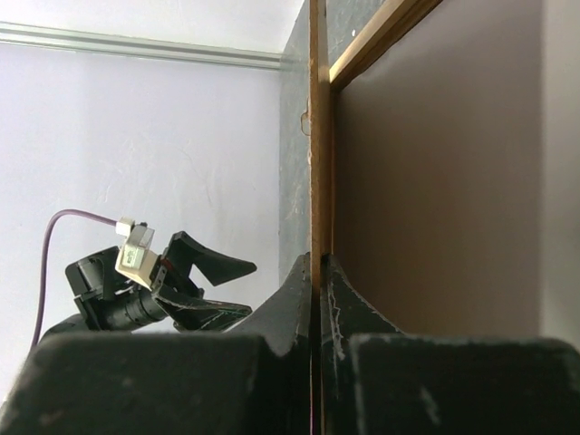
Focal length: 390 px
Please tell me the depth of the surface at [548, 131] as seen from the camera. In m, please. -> 0.146 metres
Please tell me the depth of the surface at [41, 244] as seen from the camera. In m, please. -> 0.825 metres
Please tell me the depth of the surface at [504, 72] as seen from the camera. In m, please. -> 0.170 metres
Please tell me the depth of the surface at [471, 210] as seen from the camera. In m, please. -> 0.193 metres
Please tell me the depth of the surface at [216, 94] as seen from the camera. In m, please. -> 0.878 metres
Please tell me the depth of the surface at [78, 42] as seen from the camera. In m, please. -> 0.813 metres
